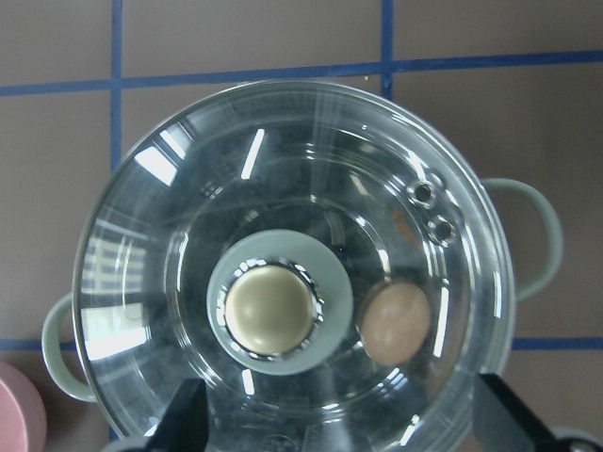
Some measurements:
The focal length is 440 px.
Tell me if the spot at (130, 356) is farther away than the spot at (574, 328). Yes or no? no
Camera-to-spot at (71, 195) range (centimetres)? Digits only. 39.6
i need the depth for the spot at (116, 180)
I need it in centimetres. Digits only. 25.4
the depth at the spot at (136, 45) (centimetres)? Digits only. 39.5
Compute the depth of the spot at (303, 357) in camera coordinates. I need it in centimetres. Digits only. 19.8
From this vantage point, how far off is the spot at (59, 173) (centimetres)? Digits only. 39.8
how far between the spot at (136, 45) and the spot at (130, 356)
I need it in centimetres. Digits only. 27.9
